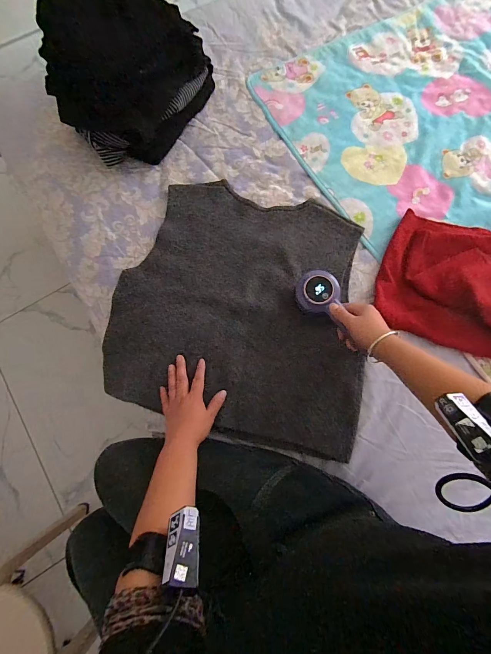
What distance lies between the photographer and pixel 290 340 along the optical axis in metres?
0.571

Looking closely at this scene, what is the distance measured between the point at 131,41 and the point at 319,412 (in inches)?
28.26

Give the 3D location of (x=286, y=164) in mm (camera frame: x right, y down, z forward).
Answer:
(91, -362, 679)

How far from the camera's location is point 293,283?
0.596 metres

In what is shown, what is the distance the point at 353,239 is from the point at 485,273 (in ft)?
0.797

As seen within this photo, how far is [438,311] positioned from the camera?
0.564 metres

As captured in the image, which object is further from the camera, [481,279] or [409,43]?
[409,43]

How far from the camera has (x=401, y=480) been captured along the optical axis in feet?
1.719

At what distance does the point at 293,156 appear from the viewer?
2.244 ft

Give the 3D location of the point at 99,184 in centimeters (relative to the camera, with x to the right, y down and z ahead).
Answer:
(-31.2, -30.4, 65.0)

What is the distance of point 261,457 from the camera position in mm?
500

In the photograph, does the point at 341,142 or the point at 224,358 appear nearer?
the point at 224,358

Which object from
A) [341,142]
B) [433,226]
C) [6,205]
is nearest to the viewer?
[433,226]

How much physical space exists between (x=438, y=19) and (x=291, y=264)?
83.2 cm

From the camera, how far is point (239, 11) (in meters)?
0.801

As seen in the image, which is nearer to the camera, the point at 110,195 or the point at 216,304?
the point at 216,304

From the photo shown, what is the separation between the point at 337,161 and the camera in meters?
0.679

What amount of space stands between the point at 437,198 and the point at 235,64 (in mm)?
582

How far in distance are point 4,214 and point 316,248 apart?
1.211 metres

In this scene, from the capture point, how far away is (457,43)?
784 mm

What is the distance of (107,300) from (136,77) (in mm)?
404

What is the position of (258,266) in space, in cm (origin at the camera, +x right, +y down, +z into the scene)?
(2.5, -12.0, 60.5)

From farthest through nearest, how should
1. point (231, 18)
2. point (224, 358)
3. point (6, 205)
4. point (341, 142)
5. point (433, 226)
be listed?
point (6, 205), point (231, 18), point (341, 142), point (433, 226), point (224, 358)
